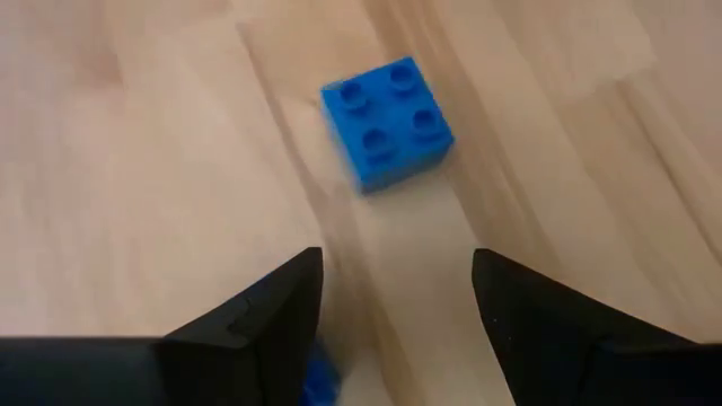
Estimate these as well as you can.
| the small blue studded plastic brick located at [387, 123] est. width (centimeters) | 3.3 |
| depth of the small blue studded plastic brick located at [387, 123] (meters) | 0.114 |
